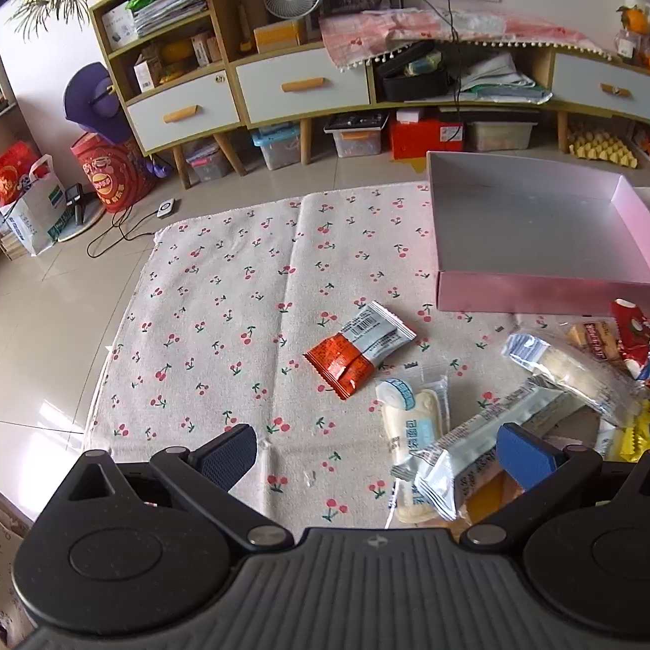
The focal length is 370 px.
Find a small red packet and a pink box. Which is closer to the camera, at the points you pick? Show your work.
Small red packet: at (347, 357), depth ≈ 27.4 cm
Pink box: at (530, 235), depth ≈ 35.1 cm
Compare the depths: 27.4 < 35.1
Closer: small red packet
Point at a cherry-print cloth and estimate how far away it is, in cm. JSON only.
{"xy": [235, 292], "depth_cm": 33.9}
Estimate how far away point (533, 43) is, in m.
0.726
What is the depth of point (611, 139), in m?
1.072
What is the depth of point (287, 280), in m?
0.341
